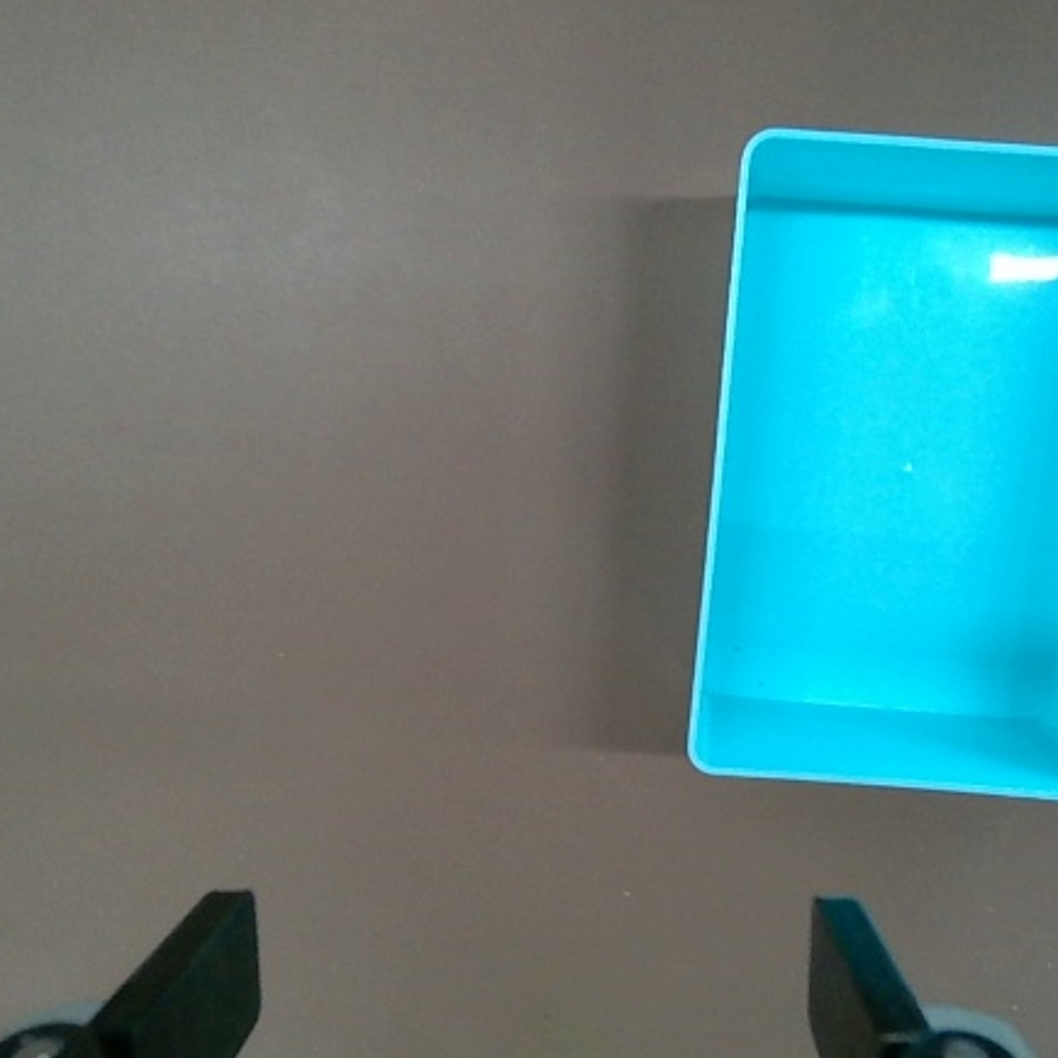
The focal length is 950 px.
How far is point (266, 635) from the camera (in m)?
0.602
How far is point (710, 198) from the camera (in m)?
0.539
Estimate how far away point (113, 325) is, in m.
0.567
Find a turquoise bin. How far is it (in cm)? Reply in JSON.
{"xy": [981, 330], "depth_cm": 54.7}
